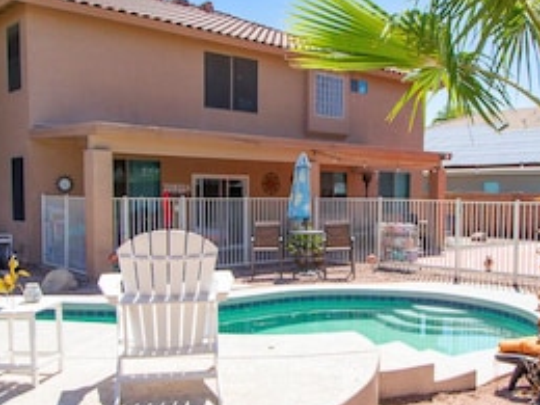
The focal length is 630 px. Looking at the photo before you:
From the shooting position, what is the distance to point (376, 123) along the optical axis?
72.9 feet

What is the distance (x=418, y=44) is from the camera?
13.8 feet

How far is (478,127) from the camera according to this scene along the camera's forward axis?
3892cm

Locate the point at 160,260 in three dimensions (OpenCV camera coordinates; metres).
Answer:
(-0.91, 0.51, 5.39)

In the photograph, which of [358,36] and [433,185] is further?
[433,185]

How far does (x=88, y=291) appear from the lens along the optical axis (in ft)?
40.0

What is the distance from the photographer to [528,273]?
13864 millimetres

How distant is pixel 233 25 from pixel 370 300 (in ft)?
37.4

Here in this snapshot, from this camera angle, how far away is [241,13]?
2273cm

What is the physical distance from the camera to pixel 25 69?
15.1m

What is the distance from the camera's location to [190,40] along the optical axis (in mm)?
17557

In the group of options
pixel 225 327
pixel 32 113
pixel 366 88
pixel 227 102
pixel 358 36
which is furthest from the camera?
pixel 366 88

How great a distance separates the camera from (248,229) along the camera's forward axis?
622 inches

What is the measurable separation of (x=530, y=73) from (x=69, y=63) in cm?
1345

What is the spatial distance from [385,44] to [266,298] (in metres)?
7.69

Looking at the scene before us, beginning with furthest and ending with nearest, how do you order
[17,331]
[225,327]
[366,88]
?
1. [366,88]
2. [225,327]
3. [17,331]

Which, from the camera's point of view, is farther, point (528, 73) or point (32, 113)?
point (32, 113)

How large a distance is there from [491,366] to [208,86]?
42.4 ft

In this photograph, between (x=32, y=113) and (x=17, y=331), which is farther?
(x=32, y=113)

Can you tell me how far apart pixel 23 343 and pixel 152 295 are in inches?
114

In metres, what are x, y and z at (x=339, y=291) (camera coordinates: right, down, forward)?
(1.34, 1.71, 11.70)

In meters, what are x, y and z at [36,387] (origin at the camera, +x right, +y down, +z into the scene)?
(-1.98, 1.60, 5.44)

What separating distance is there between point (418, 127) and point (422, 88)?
65.0 ft
